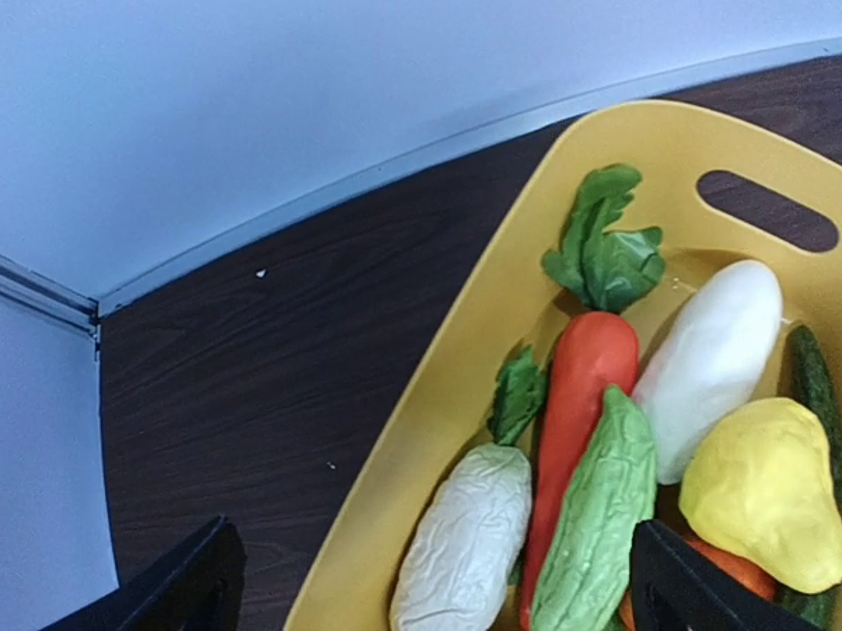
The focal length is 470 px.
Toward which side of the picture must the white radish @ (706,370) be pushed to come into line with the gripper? left
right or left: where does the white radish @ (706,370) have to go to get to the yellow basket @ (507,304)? left
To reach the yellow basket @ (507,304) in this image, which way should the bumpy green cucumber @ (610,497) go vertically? up
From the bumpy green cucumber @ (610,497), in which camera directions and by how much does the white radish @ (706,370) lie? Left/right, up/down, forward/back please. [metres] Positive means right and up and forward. [0.052, 0.049, 0.014]
